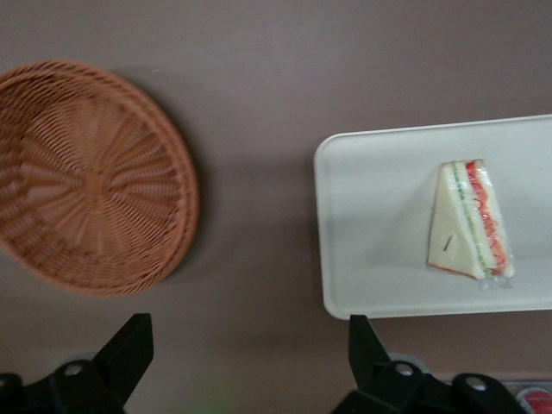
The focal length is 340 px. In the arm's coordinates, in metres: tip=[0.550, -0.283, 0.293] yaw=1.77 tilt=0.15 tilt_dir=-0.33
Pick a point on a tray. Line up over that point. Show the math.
Tray: pixel (376, 176)
Spot straight below the gripper: (283, 187)
Gap right in the picture ≈ 0.118 m
Gap up in the picture ≈ 0.015 m
Picture right, in the arm's axes = (cos(yaw), sin(yaw)) = (cos(1.77), sin(1.77)) = (-0.198, 0.980)
Picture up, in the arm's axes = (-sin(yaw), cos(yaw)) = (-0.980, -0.198)
Move = gap right · picture right + gap up · picture up = 0.118 · (-0.198, 0.980) + 0.015 · (-0.980, -0.198) = (-0.038, 0.113) m
New position = tip + move = (0.550, -0.283) + (-0.038, 0.113) = (0.512, -0.170) m
Length of the move = √((-0.038)² + 0.113²) = 0.119 m
Lined up to begin with (within 0.02 m)? 0.119 ≥ 0.02, so no
